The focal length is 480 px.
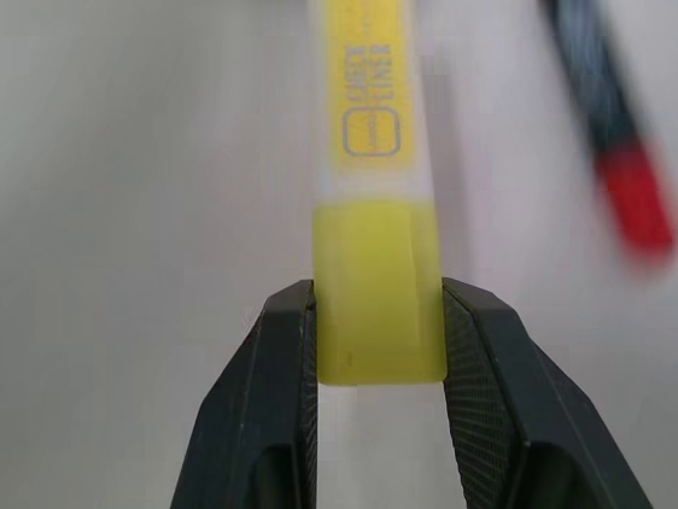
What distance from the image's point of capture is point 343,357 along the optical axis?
0.280ft

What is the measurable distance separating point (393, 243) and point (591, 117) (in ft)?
0.39

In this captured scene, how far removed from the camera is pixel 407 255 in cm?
9.0

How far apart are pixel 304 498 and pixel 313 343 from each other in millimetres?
24

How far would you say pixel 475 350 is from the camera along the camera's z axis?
71 mm

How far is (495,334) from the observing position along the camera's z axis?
7.0 centimetres

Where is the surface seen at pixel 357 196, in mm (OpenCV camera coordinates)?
(4, -11, 93)

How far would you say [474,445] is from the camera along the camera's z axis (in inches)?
2.80

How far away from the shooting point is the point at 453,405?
83 mm

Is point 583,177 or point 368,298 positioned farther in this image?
point 583,177

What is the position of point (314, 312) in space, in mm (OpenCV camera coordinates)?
(-4, 10, 85)

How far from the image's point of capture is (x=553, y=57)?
0.19 m

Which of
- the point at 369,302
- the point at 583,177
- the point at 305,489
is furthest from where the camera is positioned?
the point at 583,177

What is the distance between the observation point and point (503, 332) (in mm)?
70

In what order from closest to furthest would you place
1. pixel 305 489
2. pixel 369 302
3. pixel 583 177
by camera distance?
pixel 305 489 < pixel 369 302 < pixel 583 177

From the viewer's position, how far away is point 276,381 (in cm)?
6.5

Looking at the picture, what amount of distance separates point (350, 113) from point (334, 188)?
1.7cm

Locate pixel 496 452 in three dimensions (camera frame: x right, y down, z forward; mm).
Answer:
(21, 27, 64)

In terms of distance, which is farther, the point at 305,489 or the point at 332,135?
the point at 332,135

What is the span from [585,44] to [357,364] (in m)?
0.16

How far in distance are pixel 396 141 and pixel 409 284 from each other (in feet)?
0.10

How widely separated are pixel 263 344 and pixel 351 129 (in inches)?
1.95

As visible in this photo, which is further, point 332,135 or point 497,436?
point 332,135
